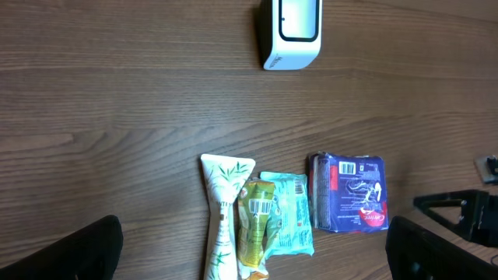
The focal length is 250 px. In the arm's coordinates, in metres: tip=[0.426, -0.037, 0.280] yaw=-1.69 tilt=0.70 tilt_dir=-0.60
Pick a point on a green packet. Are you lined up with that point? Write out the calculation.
Green packet: pixel (289, 233)
Where the gripper would land if lowered straight down: (175, 193)
Gap right in the image ≈ 0.160 m
Gap up in the image ≈ -0.057 m
Image right, in the arm's axes = (cos(yaw), sin(yaw)) = (cos(-1.69), sin(-1.69)) = (-0.119, -0.993)
Image up, in the arm's axes = (-sin(yaw), cos(yaw)) = (0.993, -0.119)
Move = gap right * image right + gap up * image up = 0.160 * (-0.119, -0.993) + (-0.057) * (0.993, -0.119) = (-0.076, -0.152) m
New position = tip + move = (0.426, -0.037) + (-0.076, -0.152) = (0.350, -0.189) m
Length of the move = sqrt((-0.076)^2 + (-0.152)^2) = 0.170 m
Lined up (within 0.02 m)? 0.170 >= 0.02, so no
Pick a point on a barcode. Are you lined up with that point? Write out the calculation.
Barcode: pixel (260, 205)
Where the gripper would land if lowered straight down: (175, 193)
Gap right in the image ≈ 0.105 m
Gap up in the image ≈ -0.015 m
Image right, in the arm's axes = (cos(yaw), sin(yaw)) = (cos(-1.69), sin(-1.69)) = (-0.119, -0.993)
Image up, in the arm's axes = (-sin(yaw), cos(yaw)) = (0.993, -0.119)
Move = gap right * image right + gap up * image up = 0.105 * (-0.119, -0.993) + (-0.015) * (0.993, -0.119) = (-0.027, -0.102) m
New position = tip + move = (0.426, -0.037) + (-0.027, -0.102) = (0.399, -0.139) m
Length of the move = sqrt((-0.027)^2 + (-0.102)^2) = 0.106 m
Lined up (within 0.02 m)? 0.106 >= 0.02, so no
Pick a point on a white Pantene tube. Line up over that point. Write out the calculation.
White Pantene tube: pixel (227, 170)
Where the gripper would land if lowered straight down: (175, 193)
Gap right in the image ≈ 0.069 m
Gap up in the image ≈ 0.033 m
Image right, in the arm's axes = (cos(yaw), sin(yaw)) = (cos(-1.69), sin(-1.69)) = (-0.119, -0.993)
Image up, in the arm's axes = (-sin(yaw), cos(yaw)) = (0.993, -0.119)
Move = gap right * image right + gap up * image up = 0.069 * (-0.119, -0.993) + 0.033 * (0.993, -0.119) = (0.025, -0.072) m
New position = tip + move = (0.426, -0.037) + (0.025, -0.072) = (0.451, -0.109) m
Length of the move = sqrt(0.025^2 + (-0.072)^2) = 0.076 m
Lined up before the move (within 0.02 m)? 0.076 >= 0.02, so no
